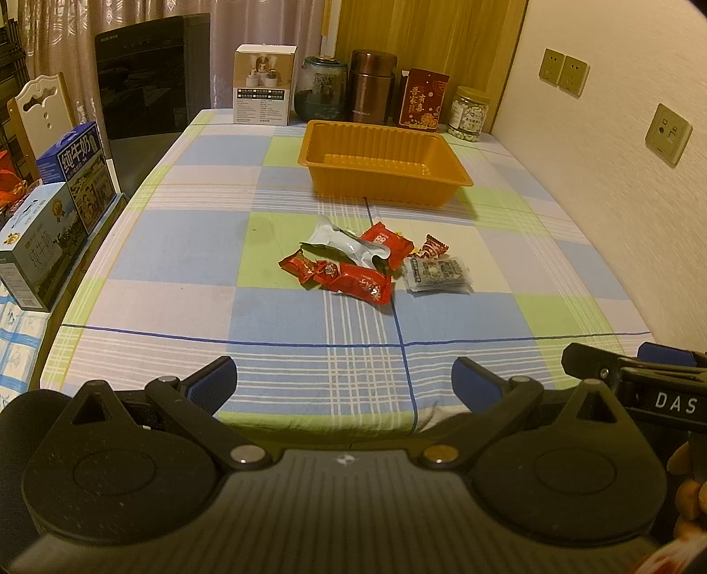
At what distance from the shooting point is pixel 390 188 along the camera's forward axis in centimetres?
49.7

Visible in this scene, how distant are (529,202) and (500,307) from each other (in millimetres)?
354

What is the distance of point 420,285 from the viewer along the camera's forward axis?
0.377 meters

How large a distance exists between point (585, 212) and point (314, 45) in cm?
137.2

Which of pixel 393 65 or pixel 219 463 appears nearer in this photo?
pixel 219 463

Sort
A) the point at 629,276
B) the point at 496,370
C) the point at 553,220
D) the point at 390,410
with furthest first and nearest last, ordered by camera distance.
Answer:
the point at 553,220, the point at 629,276, the point at 496,370, the point at 390,410

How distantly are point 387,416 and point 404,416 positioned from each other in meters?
0.016

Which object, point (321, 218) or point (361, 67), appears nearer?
point (321, 218)

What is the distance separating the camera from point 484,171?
67.8 cm

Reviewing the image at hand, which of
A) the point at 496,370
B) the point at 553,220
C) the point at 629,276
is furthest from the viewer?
the point at 553,220

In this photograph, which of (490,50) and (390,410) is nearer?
(390,410)

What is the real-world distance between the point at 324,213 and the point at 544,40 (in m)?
0.758

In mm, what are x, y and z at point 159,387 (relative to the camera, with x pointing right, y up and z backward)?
(-56, -32, -84)

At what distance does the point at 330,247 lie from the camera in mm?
395

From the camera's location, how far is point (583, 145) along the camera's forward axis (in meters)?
0.533

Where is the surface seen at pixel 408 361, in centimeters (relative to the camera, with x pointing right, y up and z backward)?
(6.3, -8.1, -32.1)

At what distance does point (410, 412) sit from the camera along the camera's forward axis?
282 millimetres

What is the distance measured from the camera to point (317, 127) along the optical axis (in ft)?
1.934

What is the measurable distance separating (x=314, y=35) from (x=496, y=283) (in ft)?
4.773

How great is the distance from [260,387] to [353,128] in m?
0.513

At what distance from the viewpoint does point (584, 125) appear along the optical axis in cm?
52.0

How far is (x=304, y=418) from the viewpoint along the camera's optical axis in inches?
10.54

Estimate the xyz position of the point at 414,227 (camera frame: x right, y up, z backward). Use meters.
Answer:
(0.103, 0.078, -0.482)
